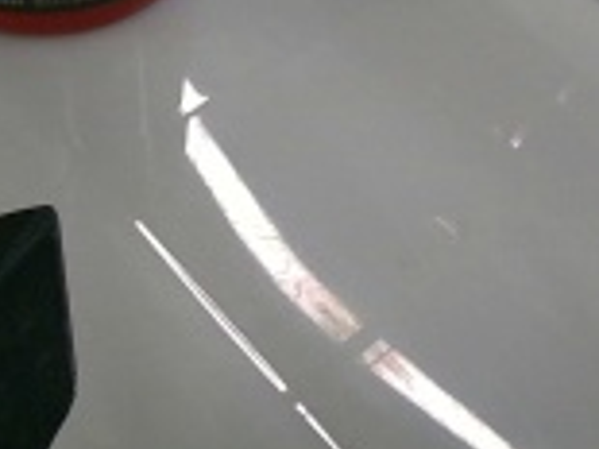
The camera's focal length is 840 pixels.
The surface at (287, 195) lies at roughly 16.8 centimeters from the camera.
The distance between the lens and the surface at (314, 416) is 14.7 centimeters.
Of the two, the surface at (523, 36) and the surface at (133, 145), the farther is the surface at (523, 36).
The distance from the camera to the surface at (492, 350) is 15.8 centimeters.
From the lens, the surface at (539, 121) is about 18.9 centimeters away.
